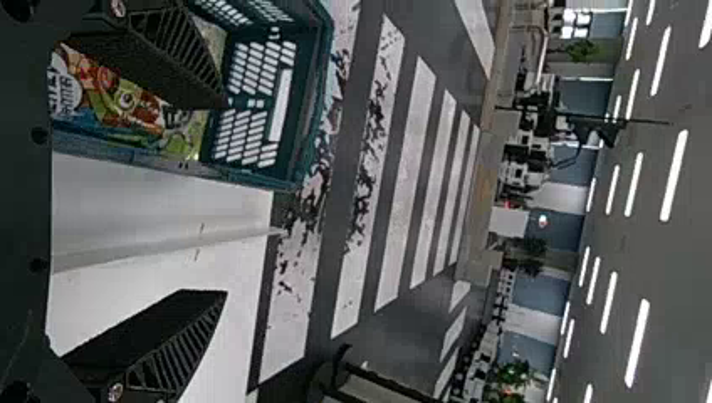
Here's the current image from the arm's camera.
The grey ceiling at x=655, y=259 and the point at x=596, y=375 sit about 3.1 m from each other.
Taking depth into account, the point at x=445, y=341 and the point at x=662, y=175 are 4.5 m apart.
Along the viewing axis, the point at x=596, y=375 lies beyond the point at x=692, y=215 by 2.7 m.
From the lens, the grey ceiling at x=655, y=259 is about 5.1 m away.
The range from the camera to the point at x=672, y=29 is 6.5 m.
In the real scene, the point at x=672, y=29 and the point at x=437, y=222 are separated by 6.0 m, point to point.
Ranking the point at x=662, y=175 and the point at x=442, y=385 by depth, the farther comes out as the point at x=442, y=385.
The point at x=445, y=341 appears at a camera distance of 6.8 m.
